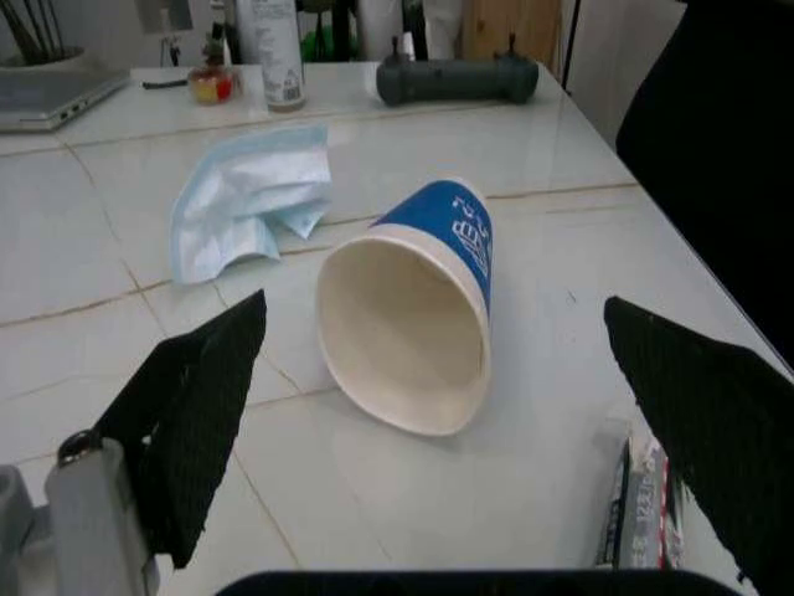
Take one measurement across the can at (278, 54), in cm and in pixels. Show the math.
Real size ≈ 5.1 cm
Edge pixels: (260, 57), (299, 51)
Apparent size = √((299 - 260)² + (57 - 51)²) = 39 px
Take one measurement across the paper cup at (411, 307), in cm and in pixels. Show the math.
Real size ≈ 8.7 cm
Edge pixels: (318, 306), (488, 308)
Apparent size = √((488 - 318)² + (308 - 306)²) = 170 px
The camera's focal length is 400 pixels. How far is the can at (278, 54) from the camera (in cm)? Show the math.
Depth = focal length · real size / apparent size = 400 · 5.1 / 39 = 52.3 cm
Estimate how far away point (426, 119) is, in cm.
52.1
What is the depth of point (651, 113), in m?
0.51
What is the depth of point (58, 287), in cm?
30.8
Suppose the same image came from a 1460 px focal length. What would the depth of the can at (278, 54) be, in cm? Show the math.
Depth = focal length · real size / apparent size = 1460 · 5.1 / 39 = 190.9 cm
